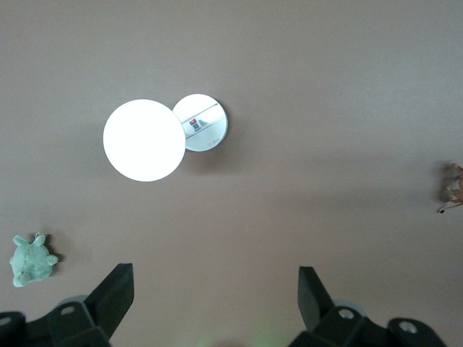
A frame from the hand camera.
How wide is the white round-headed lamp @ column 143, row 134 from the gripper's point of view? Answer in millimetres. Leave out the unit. 115
